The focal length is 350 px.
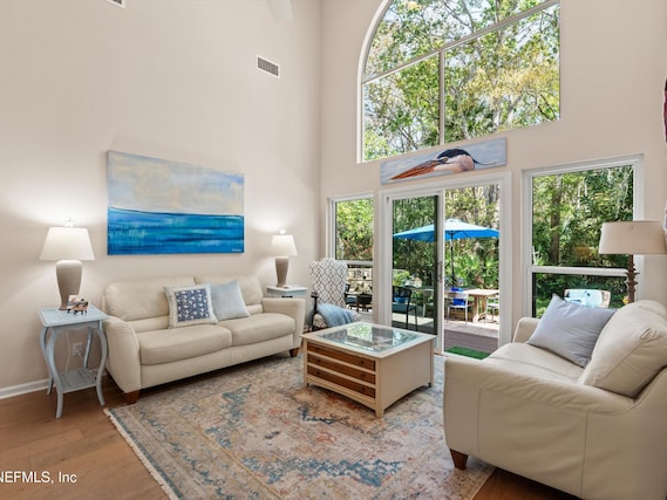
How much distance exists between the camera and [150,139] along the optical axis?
365 cm

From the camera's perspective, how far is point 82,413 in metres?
2.55

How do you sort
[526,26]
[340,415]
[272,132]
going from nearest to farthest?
[340,415]
[526,26]
[272,132]

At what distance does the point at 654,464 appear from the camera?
149cm

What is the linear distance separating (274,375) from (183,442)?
47.7 inches

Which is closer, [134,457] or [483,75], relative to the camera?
[134,457]

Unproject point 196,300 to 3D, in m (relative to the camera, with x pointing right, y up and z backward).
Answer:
(-1.35, -0.50, -3.41)

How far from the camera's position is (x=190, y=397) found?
111 inches

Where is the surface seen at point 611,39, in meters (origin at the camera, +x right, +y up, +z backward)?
(2.35, 1.79, -3.05)

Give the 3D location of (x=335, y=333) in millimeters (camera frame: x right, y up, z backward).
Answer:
(17, -766, -3237)

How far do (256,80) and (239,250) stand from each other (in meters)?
2.26

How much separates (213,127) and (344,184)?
76.3 inches

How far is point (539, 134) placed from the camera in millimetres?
3438

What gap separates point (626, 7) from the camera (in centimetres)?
299

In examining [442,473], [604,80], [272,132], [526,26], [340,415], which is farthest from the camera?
[272,132]

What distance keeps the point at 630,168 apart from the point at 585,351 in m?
1.76

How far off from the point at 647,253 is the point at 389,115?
3.28 meters

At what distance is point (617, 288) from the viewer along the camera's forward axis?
313cm

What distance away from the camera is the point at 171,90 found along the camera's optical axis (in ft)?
12.5

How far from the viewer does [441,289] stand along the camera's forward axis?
4.22 metres

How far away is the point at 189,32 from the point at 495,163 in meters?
3.68

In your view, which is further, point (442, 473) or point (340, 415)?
point (340, 415)

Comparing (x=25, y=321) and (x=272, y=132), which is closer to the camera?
(x=25, y=321)
